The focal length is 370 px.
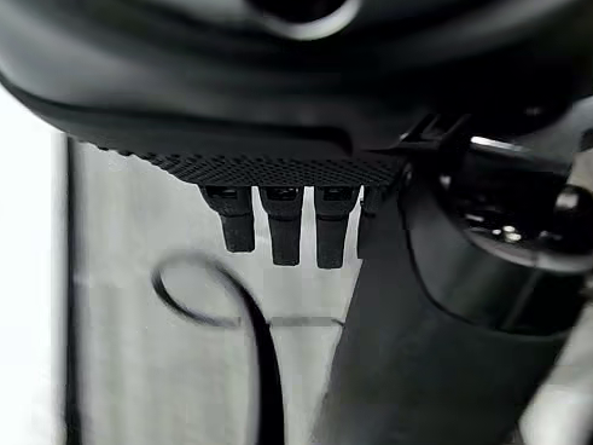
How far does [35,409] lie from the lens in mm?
597

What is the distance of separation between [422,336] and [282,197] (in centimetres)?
7.7

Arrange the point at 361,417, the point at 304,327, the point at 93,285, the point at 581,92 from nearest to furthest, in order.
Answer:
the point at 581,92, the point at 361,417, the point at 304,327, the point at 93,285

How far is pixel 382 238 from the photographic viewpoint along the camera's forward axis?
6.3cm

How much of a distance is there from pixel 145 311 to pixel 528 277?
0.737 metres

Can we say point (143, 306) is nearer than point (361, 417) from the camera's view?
No

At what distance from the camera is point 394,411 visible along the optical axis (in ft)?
0.223

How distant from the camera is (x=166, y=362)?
657mm

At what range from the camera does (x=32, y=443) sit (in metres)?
0.578

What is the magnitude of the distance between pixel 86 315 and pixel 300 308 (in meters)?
0.420

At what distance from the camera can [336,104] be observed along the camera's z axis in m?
0.054

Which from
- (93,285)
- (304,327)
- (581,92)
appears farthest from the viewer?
(93,285)

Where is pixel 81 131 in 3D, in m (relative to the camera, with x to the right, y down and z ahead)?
(-0.036, -0.015, 0.066)

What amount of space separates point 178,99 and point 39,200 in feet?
2.586

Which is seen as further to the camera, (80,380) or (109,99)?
(80,380)

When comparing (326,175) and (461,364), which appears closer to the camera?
(461,364)

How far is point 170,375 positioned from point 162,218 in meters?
0.295

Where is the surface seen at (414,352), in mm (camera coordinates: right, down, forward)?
(20, 22, 61)

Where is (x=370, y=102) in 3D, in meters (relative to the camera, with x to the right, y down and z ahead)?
(0.011, -0.017, 0.053)

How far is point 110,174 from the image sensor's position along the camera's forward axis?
31.82 inches

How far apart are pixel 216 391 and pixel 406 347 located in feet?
2.060

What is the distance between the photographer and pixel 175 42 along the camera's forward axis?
0.049m

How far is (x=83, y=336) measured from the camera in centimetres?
69.5
